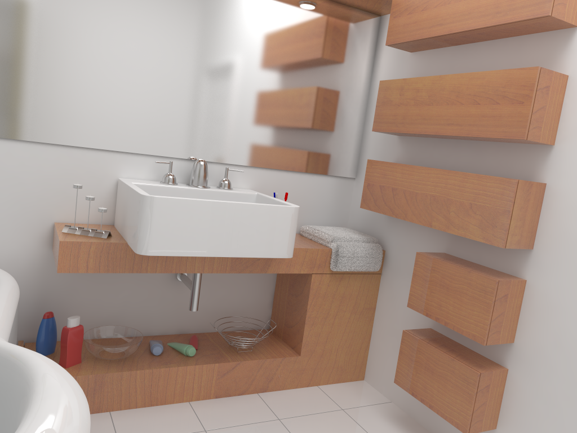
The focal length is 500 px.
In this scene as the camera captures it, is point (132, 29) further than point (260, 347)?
No

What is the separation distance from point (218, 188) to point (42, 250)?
811 mm

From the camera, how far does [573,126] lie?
1724 millimetres

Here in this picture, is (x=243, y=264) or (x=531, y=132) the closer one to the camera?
(x=531, y=132)

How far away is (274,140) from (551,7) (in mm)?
1333

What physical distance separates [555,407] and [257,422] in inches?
45.0

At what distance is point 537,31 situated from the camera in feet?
6.08

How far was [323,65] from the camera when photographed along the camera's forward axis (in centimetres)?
260

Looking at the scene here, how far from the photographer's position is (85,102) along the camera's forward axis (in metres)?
2.11

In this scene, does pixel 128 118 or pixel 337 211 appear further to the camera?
pixel 337 211

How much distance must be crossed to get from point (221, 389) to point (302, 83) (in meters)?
1.54

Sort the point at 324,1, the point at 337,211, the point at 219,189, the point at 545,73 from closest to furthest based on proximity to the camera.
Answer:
1. the point at 545,73
2. the point at 219,189
3. the point at 324,1
4. the point at 337,211

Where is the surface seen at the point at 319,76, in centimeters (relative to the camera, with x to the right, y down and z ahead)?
(16, -73, 260)

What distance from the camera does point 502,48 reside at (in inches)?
78.7

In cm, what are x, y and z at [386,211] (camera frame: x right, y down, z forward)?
(45, -2, 232)

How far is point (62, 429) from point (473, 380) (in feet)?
4.85

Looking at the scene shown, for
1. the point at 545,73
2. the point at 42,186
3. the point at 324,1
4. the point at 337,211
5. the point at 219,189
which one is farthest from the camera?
the point at 337,211

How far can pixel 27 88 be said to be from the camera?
201 cm

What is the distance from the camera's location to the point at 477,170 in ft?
6.81

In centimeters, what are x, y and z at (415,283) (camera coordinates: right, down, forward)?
(54, 28, 213)

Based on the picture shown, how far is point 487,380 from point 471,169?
0.84 meters

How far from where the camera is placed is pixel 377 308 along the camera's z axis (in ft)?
8.51

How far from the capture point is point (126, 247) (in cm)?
195
